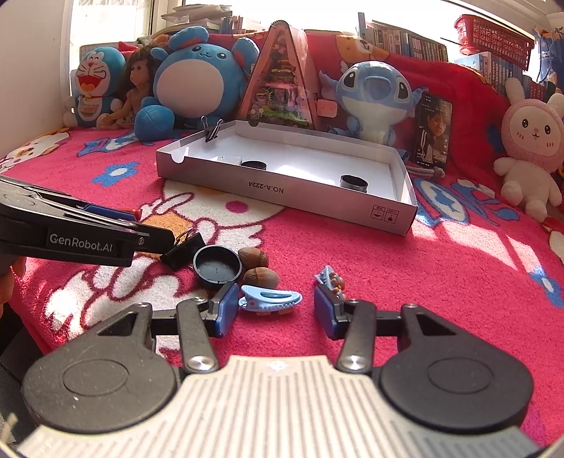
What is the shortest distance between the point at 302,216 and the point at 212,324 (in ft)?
0.590

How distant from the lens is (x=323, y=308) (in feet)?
0.367

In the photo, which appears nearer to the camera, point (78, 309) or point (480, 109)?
point (78, 309)

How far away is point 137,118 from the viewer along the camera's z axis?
0.410 m

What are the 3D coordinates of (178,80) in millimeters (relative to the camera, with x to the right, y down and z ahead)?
(-201, -290, 446)

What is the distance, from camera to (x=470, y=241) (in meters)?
0.241

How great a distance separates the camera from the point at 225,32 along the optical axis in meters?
0.516

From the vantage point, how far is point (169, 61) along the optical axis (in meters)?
0.442

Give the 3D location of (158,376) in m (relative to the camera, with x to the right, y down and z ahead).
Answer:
(-0.027, 0.035, 0.048)

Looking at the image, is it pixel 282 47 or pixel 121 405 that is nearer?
pixel 121 405

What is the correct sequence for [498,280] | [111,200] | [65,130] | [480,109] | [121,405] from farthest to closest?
[65,130] > [480,109] > [111,200] > [498,280] > [121,405]

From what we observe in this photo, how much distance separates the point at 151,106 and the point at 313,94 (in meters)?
0.314

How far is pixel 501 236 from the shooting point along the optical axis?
0.256 metres

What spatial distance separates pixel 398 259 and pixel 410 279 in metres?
0.025

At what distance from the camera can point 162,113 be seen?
42.2cm

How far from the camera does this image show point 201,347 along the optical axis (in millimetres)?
64

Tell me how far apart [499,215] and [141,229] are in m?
0.465

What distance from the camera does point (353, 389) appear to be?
4.7 cm

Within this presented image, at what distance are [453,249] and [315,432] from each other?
25.9cm

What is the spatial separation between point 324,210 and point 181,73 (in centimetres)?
41.8

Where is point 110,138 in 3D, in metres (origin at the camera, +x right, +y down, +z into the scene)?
(-0.355, -0.182, 0.453)

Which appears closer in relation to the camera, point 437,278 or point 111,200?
point 437,278

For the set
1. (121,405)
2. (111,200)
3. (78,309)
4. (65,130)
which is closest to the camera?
(121,405)
